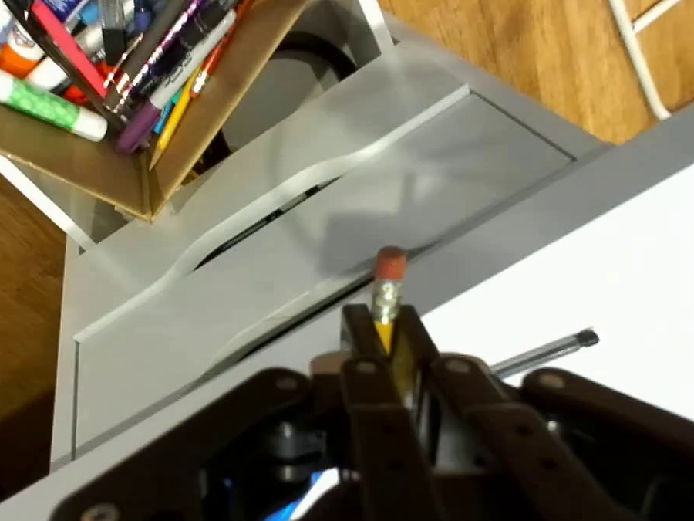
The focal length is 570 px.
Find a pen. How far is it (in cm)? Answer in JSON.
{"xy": [217, 52], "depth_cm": 38.9}
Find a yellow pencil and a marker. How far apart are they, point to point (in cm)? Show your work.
Yellow pencil: pixel (179, 109), depth ≈ 40.6 cm
Marker: pixel (138, 130), depth ≈ 41.7 cm
Offset across the image ≈ 3.4 cm
Depth offset = 41.7 − 40.6 = 1.1 cm
Total distance = √(offset across the image² + depth offset²) = √(3.4² + 1.1²) = 3.6 cm
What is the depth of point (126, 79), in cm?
37.5
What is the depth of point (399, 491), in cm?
8.1
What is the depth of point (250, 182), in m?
0.42
